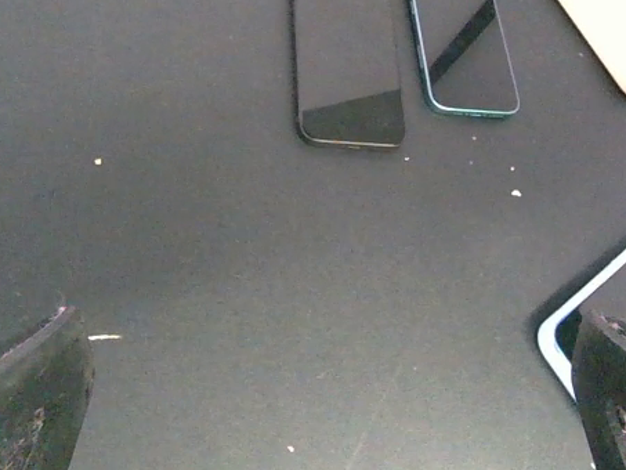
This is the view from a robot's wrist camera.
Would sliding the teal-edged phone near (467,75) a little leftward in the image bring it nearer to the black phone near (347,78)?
Yes

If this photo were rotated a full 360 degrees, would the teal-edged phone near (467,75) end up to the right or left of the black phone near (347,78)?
Right

